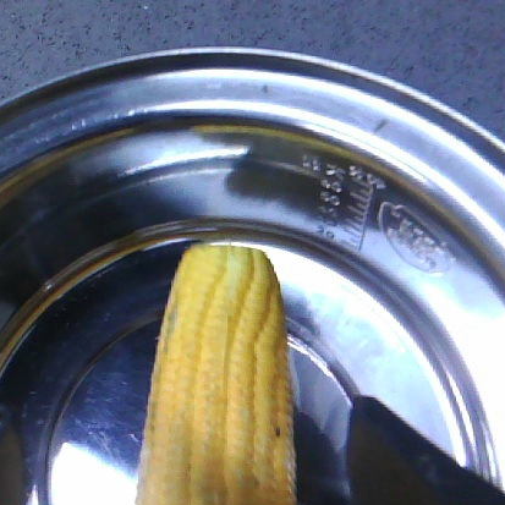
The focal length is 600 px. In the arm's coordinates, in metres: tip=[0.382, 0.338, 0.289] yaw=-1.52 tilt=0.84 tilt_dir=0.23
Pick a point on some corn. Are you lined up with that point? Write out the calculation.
Corn: pixel (218, 428)
Spot straight below the gripper: (222, 483)
Offset right in the image ≈ 0.000 m
Offset up in the image ≈ 0.015 m
Image right, in the arm's axes = (cos(yaw), sin(yaw)) = (cos(-1.52), sin(-1.52)) = (0.051, -0.999)
Image up, in the arm's axes = (-sin(yaw), cos(yaw)) = (0.999, 0.051)
Move = offset right · image right + offset up · image up = 0.000 · (0.051, -0.999) + 0.015 · (0.999, 0.051) = (0.015, 0.001) m
Target = tip + move = (0.382, 0.338) + (0.015, 0.001) = (0.397, 0.339) m
Distance to move = √(0.015² + 0.001²) = 0.015 m
Lined up (within 0.02 m)? 0.015 < 0.02, so yes
